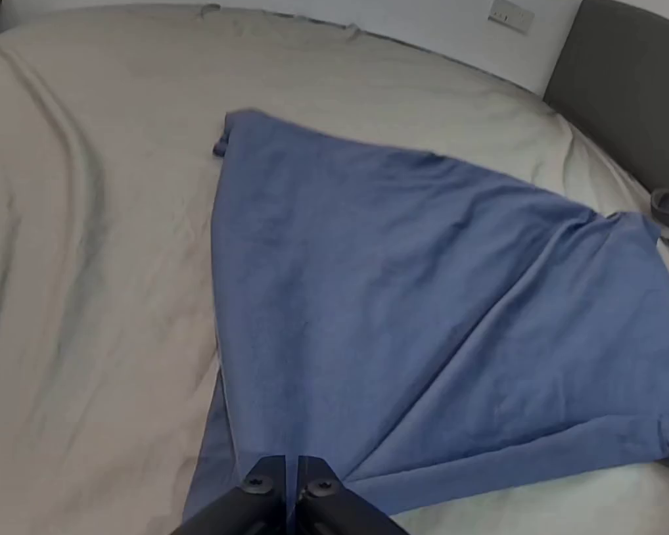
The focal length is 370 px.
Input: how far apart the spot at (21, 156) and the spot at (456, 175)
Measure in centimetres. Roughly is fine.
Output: 49 cm.
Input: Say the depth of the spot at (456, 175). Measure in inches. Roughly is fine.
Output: 17 in.
